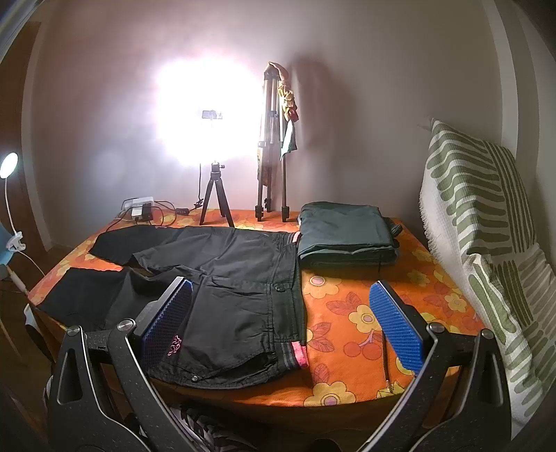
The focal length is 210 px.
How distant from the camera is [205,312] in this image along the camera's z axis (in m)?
0.330

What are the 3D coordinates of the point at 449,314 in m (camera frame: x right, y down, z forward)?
(0.359, 0.194, 0.309)

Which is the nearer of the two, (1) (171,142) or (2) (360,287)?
(2) (360,287)

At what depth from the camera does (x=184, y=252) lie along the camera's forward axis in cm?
49.2

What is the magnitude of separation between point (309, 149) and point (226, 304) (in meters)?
0.542

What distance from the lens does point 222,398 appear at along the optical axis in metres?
0.201

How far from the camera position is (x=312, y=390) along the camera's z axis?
219mm

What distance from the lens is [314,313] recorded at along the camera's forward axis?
35.5 cm

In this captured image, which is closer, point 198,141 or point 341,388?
point 341,388

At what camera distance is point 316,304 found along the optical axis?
0.374 meters

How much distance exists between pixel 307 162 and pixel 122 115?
776mm

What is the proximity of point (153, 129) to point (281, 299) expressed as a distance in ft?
2.427

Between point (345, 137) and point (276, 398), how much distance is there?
713 millimetres

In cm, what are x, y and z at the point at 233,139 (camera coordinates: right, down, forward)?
(-15.0, -27.4, 67.4)

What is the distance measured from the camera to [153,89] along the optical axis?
0.586m

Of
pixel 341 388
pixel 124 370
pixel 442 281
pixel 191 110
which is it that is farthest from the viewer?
pixel 191 110

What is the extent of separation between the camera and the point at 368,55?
0.515 metres

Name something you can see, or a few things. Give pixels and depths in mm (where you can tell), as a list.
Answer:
- striped pink-edged waistband (299, 356): 251 mm
- green-striped cushion (487, 226)
- table (354, 313): 349 mm
- folded dark garment (344, 240): 482 mm
- small tripod (215, 175): 593 mm
- taller folded tripod (271, 146): 622 mm
